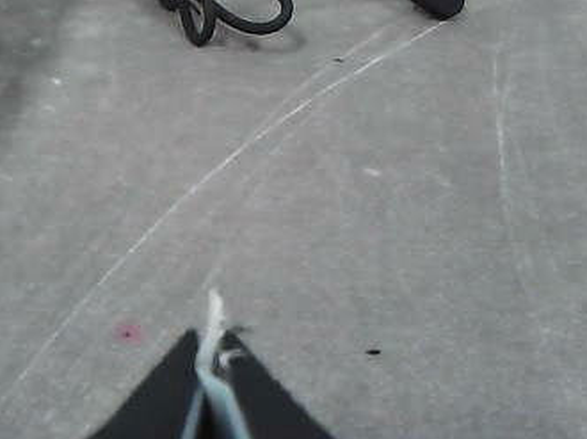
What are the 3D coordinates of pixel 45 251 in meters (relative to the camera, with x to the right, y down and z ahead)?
(-0.101, 0.013, 0.320)

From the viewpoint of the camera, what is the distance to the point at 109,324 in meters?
0.290

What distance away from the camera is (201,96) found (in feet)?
1.436

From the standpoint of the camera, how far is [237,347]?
124 millimetres

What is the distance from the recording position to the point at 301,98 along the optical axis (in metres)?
0.444

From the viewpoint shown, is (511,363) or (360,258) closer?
(511,363)

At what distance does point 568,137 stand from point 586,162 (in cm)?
2.4

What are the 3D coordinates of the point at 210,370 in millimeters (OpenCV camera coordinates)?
(-11, 21, 110)

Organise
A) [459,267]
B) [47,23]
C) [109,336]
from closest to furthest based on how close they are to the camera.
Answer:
[109,336]
[459,267]
[47,23]

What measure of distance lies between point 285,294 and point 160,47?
23.5cm

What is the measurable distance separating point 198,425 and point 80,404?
0.554 ft

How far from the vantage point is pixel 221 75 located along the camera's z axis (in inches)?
18.11

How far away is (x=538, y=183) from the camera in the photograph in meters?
0.389

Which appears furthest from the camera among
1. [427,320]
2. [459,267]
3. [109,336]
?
[459,267]

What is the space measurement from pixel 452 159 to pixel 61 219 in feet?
0.626

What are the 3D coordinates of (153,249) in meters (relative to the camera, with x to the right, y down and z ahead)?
(-0.057, 0.013, 0.327)

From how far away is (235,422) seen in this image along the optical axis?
0.317 ft

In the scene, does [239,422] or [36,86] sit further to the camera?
[36,86]

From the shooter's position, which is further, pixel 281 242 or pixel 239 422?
pixel 281 242

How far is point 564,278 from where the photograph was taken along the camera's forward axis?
333mm

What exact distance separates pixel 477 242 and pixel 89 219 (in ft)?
0.542

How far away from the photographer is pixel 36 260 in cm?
31.5

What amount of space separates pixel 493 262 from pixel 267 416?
25.5 centimetres
